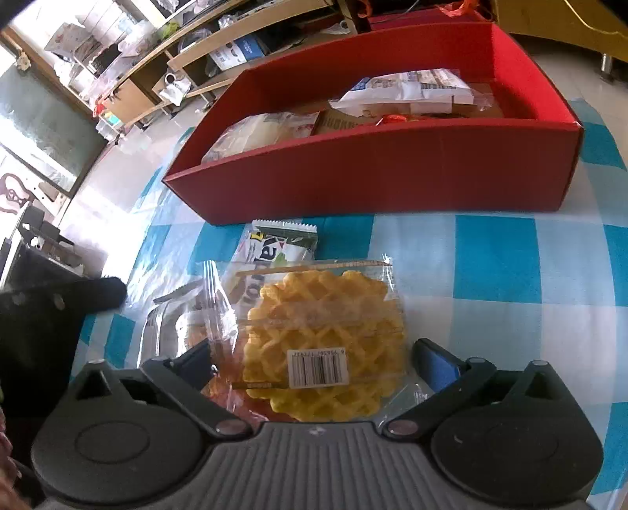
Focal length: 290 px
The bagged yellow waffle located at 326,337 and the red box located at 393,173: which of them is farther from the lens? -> That's the red box.
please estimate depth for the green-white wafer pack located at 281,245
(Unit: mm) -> The green-white wafer pack located at 281,245 sits about 194 mm away.
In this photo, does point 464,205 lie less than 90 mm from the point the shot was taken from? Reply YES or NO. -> NO.
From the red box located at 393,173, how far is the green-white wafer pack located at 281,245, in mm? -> My estimate is 86 mm.
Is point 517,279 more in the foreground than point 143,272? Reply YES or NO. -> YES.
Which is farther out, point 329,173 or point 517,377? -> Looks like point 329,173.
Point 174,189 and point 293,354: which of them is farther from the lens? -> Point 174,189 is the farther one.
